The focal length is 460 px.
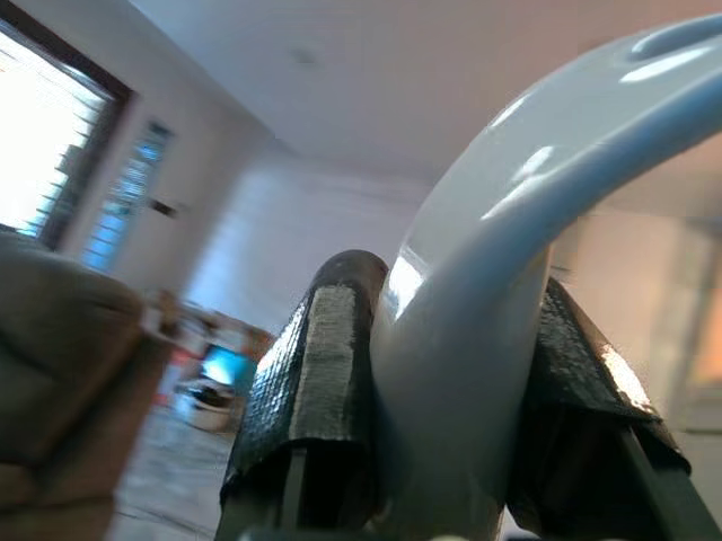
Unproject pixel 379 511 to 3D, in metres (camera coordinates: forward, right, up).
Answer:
(0.063, 0.002, -0.034)

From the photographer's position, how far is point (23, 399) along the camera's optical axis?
81.3 centimetres

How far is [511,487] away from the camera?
64mm

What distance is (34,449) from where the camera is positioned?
0.826 metres

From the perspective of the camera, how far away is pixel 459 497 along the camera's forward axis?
61 mm

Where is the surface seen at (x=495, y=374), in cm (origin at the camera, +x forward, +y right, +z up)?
(5.7, 1.6, -1.4)

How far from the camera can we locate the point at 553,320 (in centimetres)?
6.7

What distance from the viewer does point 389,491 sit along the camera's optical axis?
2.43 inches

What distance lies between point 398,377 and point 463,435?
1.1cm

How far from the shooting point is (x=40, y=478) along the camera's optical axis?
0.831 meters

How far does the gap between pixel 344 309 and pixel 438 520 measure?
0.032 meters

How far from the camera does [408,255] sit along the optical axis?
0.199ft

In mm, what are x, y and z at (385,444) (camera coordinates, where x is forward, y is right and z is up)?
(60, 3, -24)

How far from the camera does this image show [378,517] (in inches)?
2.47
